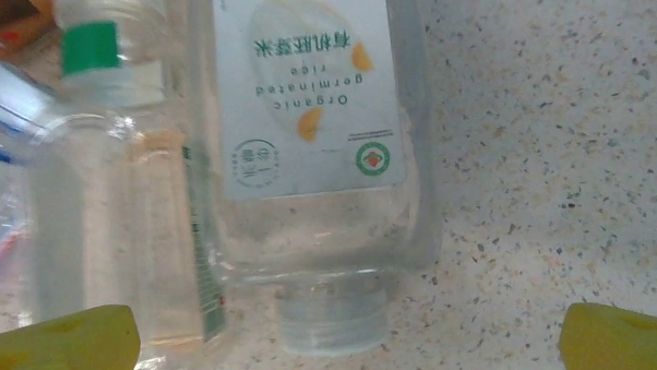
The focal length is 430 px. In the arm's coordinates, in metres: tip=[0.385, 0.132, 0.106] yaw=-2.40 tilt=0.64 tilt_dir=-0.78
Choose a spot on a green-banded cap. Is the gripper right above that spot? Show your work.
Green-banded cap: pixel (100, 43)
Spot straight below the gripper: (352, 298)
Gap right in the image ≈ -0.090 m
Gap up in the image ≈ 0.091 m
Image right, in the arm's axes = (cos(yaw), sin(yaw)) = (cos(-2.40), sin(-2.40)) = (-0.737, -0.675)
Image up, in the arm's axes = (-sin(yaw), cos(yaw)) = (0.675, -0.737)
Move = gap right × image right + gap up × image up = -0.090 × (-0.737, -0.675) + 0.091 × (0.675, -0.737) = (0.128, -0.006) m
New position = tip + move = (0.385, 0.132) + (0.128, -0.006) = (0.513, 0.126) m
Length of the move = √(0.128² + (-0.006)²) = 0.128 m
Lined up (within 0.02 m)? 0.128 ≥ 0.02, so no
